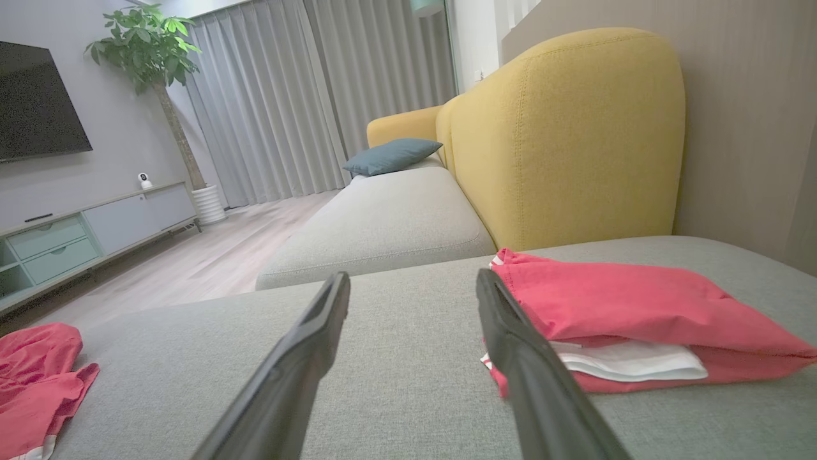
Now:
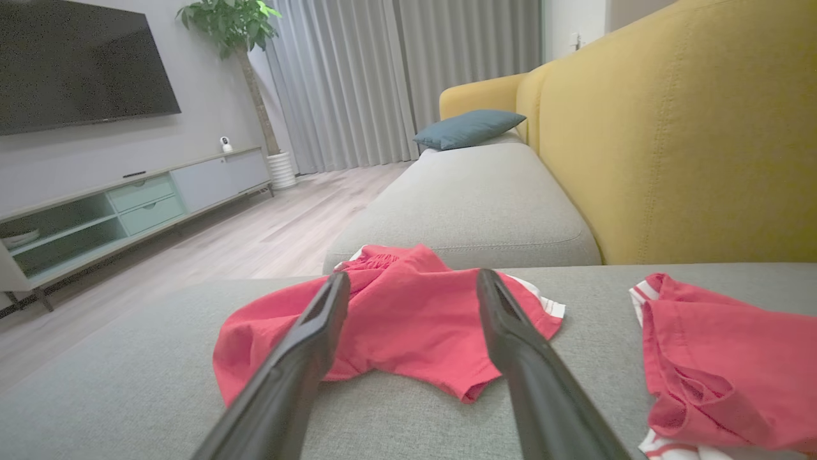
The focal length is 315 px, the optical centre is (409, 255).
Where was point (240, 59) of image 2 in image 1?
[159, 93]
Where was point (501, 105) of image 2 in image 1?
[421, 133]
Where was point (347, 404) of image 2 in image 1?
hidden
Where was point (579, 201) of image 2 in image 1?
[481, 211]
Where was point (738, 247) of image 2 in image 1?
[588, 233]
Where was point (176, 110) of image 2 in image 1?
[86, 147]
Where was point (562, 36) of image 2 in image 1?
[469, 73]
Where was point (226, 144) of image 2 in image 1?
[145, 181]
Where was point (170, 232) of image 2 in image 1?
[82, 278]
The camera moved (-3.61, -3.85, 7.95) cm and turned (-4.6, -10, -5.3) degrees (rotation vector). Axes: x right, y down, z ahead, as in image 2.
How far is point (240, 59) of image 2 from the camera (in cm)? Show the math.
Same point in image 1: (159, 93)
Lens distortion: too large to triangulate
Depth ≈ 297.8 cm
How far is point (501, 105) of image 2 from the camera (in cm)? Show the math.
Same point in image 1: (421, 133)
Lens distortion: small
Without the rotation = (421, 133) rotated by (4.6, 10, 5.3) degrees = (492, 104)
Parallax in x = 492 − 501 = -9 px, too small to triangulate
Depth ≈ 249.4 cm
